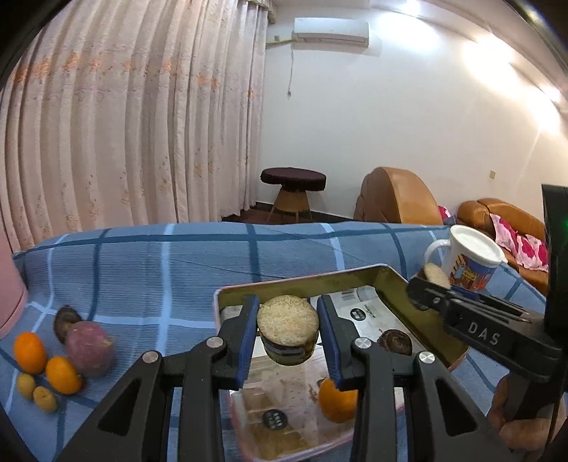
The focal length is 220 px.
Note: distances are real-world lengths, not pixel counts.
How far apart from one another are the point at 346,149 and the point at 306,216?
0.880 metres

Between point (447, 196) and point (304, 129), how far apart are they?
72.39 inches

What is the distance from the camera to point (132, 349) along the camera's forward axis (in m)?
0.152

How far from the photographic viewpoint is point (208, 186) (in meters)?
1.625

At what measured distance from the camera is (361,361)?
2.77 inches

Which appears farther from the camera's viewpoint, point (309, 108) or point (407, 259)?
point (309, 108)

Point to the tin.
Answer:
[422,313]

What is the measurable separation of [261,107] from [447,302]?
2.475 meters

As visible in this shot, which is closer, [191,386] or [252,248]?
[191,386]

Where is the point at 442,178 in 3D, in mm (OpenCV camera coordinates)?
(1787, -756, 1939)

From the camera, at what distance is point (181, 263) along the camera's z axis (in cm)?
22.7

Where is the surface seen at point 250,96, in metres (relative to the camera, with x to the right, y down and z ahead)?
(-0.354, -1.469, 1.784)

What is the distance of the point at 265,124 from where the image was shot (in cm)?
221.0

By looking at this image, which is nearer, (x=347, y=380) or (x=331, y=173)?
(x=347, y=380)

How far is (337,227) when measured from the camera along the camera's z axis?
0.299m

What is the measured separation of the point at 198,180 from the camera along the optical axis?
1.477 metres

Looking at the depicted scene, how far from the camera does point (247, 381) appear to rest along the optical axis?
0.151 m

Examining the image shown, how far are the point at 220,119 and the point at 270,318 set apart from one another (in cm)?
188.7
